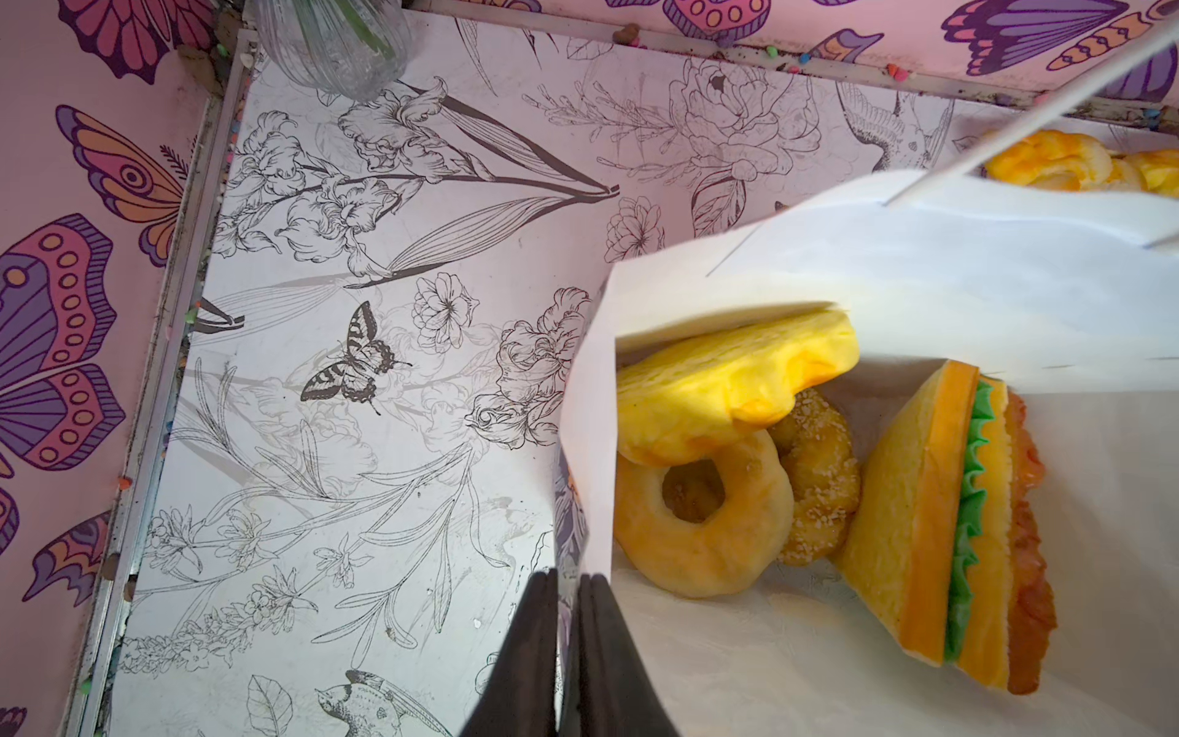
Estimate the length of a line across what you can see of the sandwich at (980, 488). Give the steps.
Physical size ≈ 12.8 cm
Endpoints: (923, 660), (1012, 392)
Size in pixels = √((1012 - 923)² + (660 - 392)²) = 282 px
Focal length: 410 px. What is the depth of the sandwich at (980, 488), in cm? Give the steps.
Depth = focal length · physical size / size in pixels = 410 · 12.8 / 282 = 18.6 cm
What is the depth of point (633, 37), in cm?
38.5
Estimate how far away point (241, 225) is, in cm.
35.2
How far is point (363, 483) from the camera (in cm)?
33.5
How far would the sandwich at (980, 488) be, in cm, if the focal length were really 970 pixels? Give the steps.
Depth = focal length · physical size / size in pixels = 970 · 12.8 / 282 = 44.0 cm
